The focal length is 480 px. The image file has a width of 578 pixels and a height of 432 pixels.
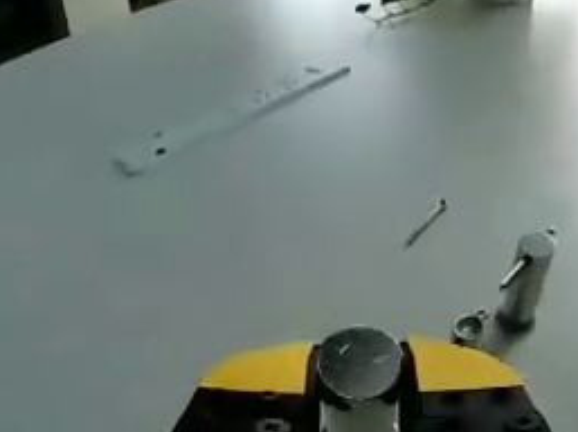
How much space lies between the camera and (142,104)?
0.551 m

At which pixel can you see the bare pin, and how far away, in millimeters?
(360, 397), 99 millimeters

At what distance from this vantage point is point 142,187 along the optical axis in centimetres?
41.5

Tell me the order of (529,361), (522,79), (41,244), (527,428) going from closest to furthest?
(527,428), (529,361), (41,244), (522,79)

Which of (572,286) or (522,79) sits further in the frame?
(522,79)

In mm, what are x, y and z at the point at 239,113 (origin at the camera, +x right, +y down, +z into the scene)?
(-54, -108, 503)

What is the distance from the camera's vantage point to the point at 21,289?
1.074 feet

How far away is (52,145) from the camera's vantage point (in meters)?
0.499

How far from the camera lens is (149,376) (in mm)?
264

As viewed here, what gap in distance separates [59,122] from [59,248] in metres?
0.251

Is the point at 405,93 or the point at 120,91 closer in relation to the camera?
the point at 405,93

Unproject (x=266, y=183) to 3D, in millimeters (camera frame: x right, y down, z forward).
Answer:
(-19, -27, 399)

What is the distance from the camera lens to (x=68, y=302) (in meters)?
0.315

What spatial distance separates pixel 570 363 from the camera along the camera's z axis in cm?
22.7

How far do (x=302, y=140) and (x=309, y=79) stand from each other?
0.449 ft

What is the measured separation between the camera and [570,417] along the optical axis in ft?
0.663

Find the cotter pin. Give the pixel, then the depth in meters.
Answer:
(426, 221), 0.334 meters

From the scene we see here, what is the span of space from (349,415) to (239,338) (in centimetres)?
18.4

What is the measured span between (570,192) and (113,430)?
1.191ft
